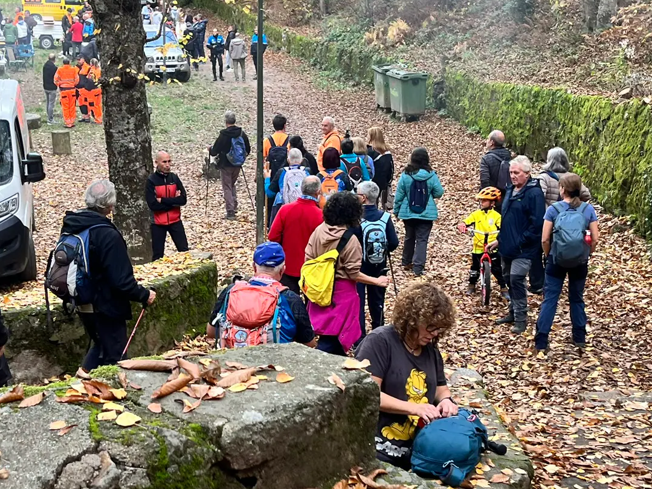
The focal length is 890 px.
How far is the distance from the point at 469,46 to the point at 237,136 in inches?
590

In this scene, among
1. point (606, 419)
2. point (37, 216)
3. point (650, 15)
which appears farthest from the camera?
point (650, 15)

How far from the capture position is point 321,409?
420cm

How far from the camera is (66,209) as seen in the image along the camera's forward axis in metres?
18.1

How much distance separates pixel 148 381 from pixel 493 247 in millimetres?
7500

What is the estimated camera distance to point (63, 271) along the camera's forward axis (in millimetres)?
6709

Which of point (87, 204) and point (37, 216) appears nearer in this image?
point (87, 204)

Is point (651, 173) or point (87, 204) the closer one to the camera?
point (87, 204)

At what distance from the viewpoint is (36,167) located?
12.7 meters

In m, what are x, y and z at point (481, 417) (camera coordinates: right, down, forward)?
(1.09, 1.22, 6.23)

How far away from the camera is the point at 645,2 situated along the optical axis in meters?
23.8

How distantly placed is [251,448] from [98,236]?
324 cm

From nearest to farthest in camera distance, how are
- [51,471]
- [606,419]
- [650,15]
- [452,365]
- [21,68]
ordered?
[51,471] → [606,419] → [452,365] → [650,15] → [21,68]

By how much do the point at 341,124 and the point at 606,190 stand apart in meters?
11.4

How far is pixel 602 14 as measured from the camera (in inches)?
948

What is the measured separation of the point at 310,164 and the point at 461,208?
4525 mm

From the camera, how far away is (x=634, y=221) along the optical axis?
48.8 ft

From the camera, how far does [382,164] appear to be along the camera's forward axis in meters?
14.1

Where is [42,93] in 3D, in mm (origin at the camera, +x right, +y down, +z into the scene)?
(-9155, -4858, 28727)

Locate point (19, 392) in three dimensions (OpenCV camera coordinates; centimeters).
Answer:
(-146, 70, 413)

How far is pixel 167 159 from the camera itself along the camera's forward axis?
1257cm

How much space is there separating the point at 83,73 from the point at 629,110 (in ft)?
50.1

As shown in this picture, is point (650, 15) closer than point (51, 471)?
No
